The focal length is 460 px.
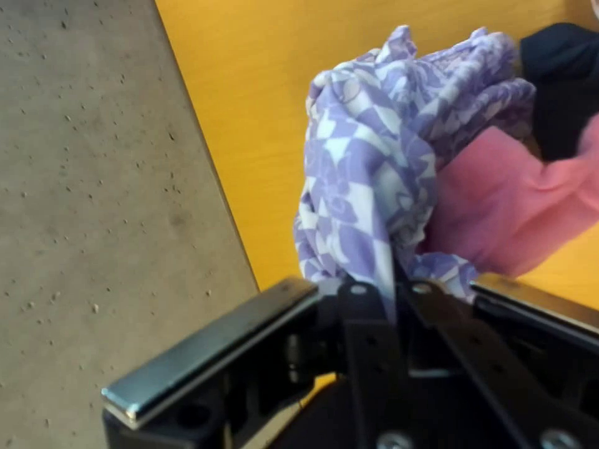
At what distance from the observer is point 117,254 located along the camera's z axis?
0.476 meters

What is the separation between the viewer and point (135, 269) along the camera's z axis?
495 millimetres

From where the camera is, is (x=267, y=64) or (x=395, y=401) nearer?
(x=395, y=401)

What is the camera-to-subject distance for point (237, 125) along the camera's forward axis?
61.2 cm

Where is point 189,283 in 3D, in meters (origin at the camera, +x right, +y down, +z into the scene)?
(-0.139, 0.074, 0.574)

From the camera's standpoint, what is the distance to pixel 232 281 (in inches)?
25.98

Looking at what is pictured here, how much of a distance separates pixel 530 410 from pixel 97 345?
0.445 meters

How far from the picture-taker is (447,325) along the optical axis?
0.346ft

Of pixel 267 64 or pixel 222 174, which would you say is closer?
pixel 267 64

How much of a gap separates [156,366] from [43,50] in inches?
17.35

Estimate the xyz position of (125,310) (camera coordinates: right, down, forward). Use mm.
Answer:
(-183, 90, 478)

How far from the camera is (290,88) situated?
1.859ft

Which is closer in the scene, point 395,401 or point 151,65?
point 395,401

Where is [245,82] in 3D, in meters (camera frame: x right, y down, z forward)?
(-0.069, -0.181, 0.583)

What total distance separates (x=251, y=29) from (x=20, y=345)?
0.418m

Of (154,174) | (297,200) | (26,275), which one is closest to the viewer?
(26,275)

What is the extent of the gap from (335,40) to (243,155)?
0.643ft

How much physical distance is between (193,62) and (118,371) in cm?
38.9

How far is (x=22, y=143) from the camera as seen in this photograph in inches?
15.60

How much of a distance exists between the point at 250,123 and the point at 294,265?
0.214 m

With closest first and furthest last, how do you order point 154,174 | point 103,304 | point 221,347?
point 221,347 < point 103,304 < point 154,174

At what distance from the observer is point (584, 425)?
0.241 feet

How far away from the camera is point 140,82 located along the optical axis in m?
0.538
